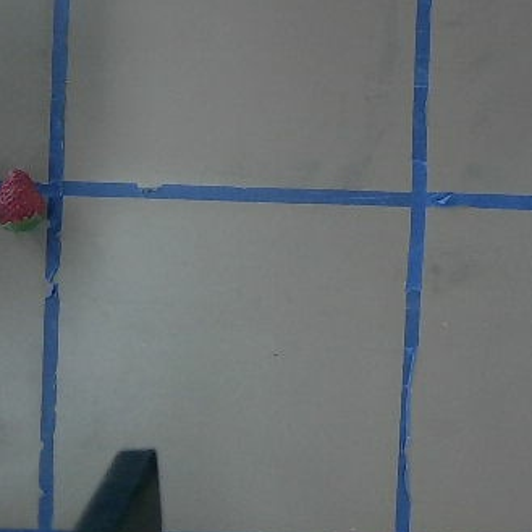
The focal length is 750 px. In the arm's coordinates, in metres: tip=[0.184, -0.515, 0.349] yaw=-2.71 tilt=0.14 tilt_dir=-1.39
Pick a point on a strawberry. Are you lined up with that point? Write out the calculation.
Strawberry: at (20, 206)
Going straight down, the gripper lands at: (332, 296)
Offset right in the image ≈ -0.199 m
Offset up in the image ≈ 0.065 m
Image right, in the arm's axes = (cos(yaw), sin(yaw)) = (cos(-2.71), sin(-2.71)) = (-0.908, -0.418)
Image up, in the arm's axes = (-sin(yaw), cos(yaw)) = (0.418, -0.908)
Move = offset right * image right + offset up * image up = -0.199 * (-0.908, -0.418) + 0.065 * (0.418, -0.908) = (0.208, 0.024) m
New position = tip + move = (0.184, -0.515) + (0.208, 0.024) = (0.392, -0.491) m
Length of the move = sqrt(0.208^2 + 0.024^2) = 0.209 m
Lined up (within 0.02 m)? 0.209 >= 0.02, so no
